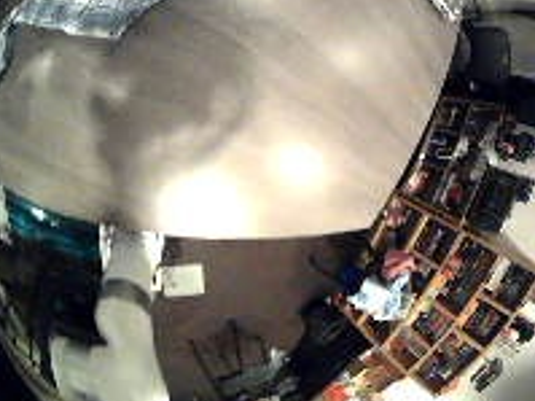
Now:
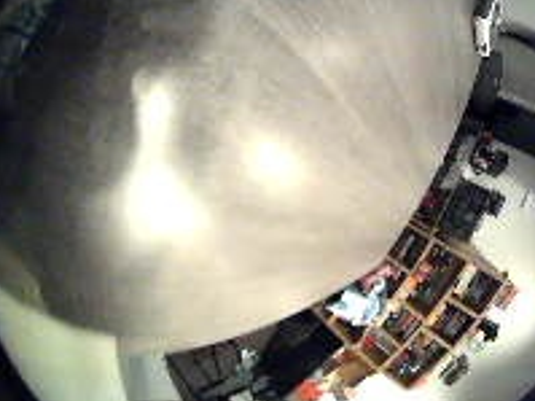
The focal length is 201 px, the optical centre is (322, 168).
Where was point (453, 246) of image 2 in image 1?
[483, 238]
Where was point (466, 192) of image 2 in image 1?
[493, 180]
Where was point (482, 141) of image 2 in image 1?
[505, 125]
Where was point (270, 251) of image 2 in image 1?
[221, 148]
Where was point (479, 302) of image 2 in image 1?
[514, 299]
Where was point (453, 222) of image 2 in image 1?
[481, 213]
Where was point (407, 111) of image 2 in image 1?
[334, 60]
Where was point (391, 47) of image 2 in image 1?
[295, 16]
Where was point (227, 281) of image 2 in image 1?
[192, 163]
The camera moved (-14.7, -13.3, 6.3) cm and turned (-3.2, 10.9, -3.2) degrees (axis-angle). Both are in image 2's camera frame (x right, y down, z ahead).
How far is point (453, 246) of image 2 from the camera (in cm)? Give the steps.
In image 1: (483, 238)
Lens distortion: too large to triangulate
Depth: about 157.1 cm
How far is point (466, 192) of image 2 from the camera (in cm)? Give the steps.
In image 1: (493, 180)
Lens distortion: too large to triangulate
Depth: about 160.3 cm
